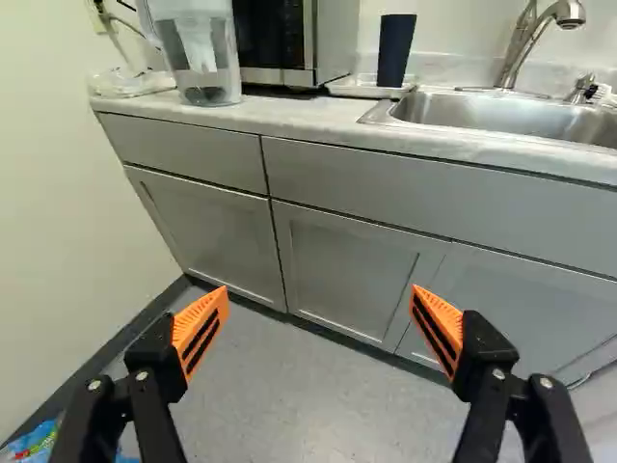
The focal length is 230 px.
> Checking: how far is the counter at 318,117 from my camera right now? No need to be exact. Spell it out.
forty-nine centimetres
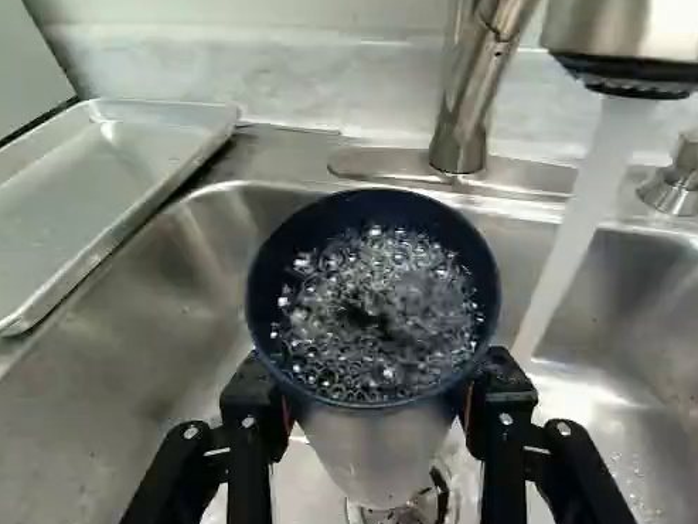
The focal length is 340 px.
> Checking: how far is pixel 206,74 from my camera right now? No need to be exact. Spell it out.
forty-two centimetres
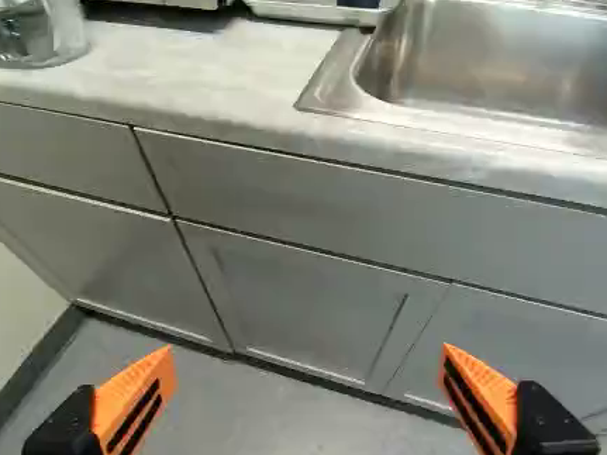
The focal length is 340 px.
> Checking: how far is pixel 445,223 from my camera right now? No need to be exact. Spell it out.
forty-one centimetres
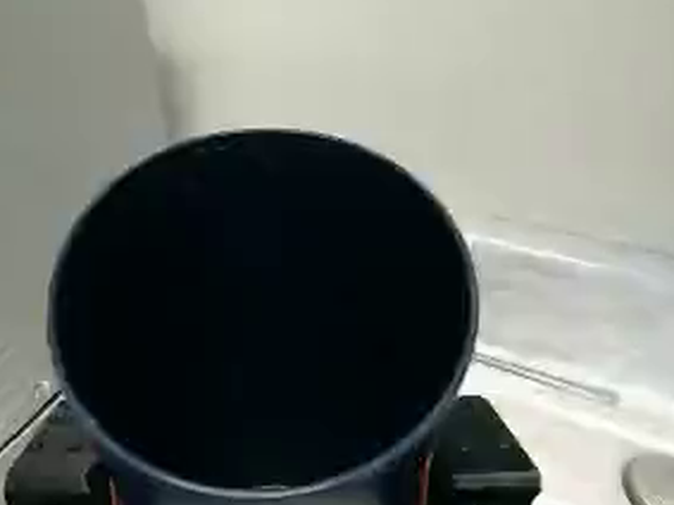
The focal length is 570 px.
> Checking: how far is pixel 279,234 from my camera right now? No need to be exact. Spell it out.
fifteen centimetres
